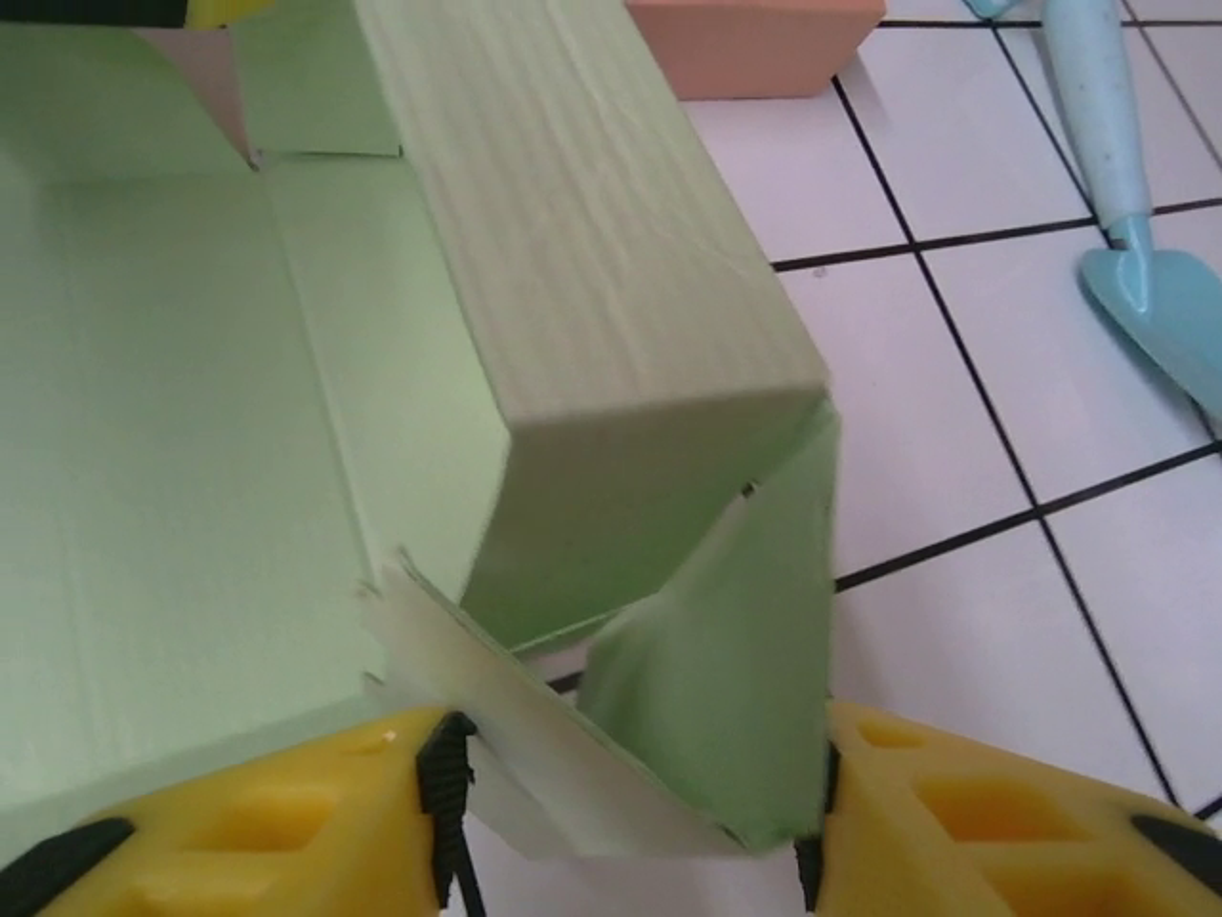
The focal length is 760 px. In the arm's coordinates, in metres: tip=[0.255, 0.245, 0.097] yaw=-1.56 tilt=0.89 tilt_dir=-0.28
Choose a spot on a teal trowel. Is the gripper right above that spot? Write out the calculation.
Teal trowel: pixel (1159, 295)
Where the gripper would land: (498, 757)
Offset right in the picture: about 0.247 m
Offset up in the picture: about 0.162 m
Picture right, in the arm's axes = (cos(yaw), sin(yaw)) = (cos(-1.56), sin(-1.56)) = (0.011, -1.000)
Picture up, in the arm's axes = (-sin(yaw), cos(yaw)) = (1.000, 0.011)
Move = offset right * picture right + offset up * picture up = 0.247 * (0.011, -1.000) + 0.162 * (1.000, 0.011) = (0.165, -0.245) m
Goal = tip + move = (0.255, 0.245) + (0.165, -0.245) = (0.420, 0.000) m
Distance to move = sqrt(0.165^2 + (-0.245)^2) = 0.295 m
Lined up (within 0.02 m)? 0.295 >= 0.02, so no
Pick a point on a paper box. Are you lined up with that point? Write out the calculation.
Paper box: pixel (302, 396)
Where the gripper would land: (498, 757)
Offset right in the picture: about -0.052 m
Offset up in the picture: about 0.083 m
Picture right, in the arm's axes = (cos(yaw), sin(yaw)) = (cos(-1.56), sin(-1.56)) = (0.011, -1.000)
Picture up, in the arm's axes = (-sin(yaw), cos(yaw)) = (1.000, 0.011)
Move = offset right * picture right + offset up * picture up = -0.052 * (0.011, -1.000) + 0.083 * (1.000, 0.011) = (0.082, 0.053) m
Goal = tip + move = (0.255, 0.245) + (0.082, 0.053) = (0.337, 0.298) m
Distance to move = sqrt(0.082^2 + 0.053^2) = 0.098 m
Lined up (within 0.02 m)? 0.098 >= 0.02, so no
